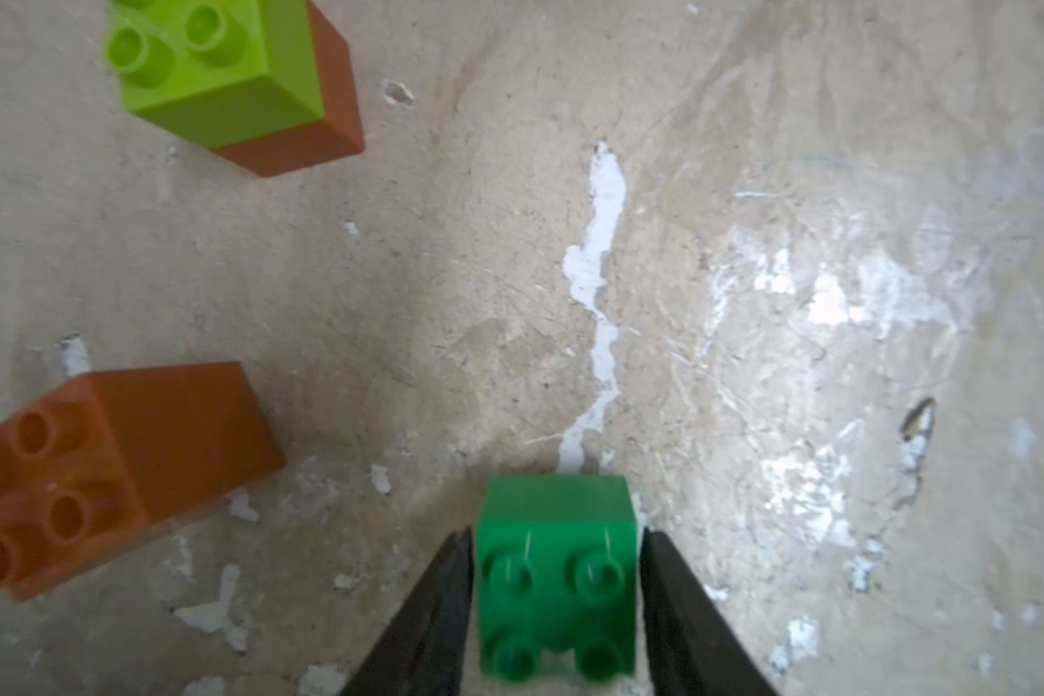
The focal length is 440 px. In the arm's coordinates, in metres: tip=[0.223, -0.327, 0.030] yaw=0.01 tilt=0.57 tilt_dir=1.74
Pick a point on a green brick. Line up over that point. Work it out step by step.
Green brick: pixel (557, 577)
Spot straight below the gripper: (562, 558)
Offset right in the image: about 0.000 m
Offset up in the image: about 0.002 m
Image right, in the arm's axes = (cos(yaw), sin(yaw)) = (cos(0.01), sin(0.01)) = (1.000, 0.010)
Image up, in the arm's axes = (-sin(yaw), cos(yaw)) = (-0.010, 1.000)
Move = offset right * image right + offset up * image up = 0.000 * (1.000, 0.010) + 0.002 * (-0.010, 1.000) = (0.000, 0.002) m
Target = tip + move = (0.223, -0.327) + (0.000, 0.002) = (0.223, -0.325) m
Length of the move = sqrt(0.000^2 + 0.002^2) = 0.002 m
Already lined up (within 0.02 m)? 0.002 < 0.02, so yes
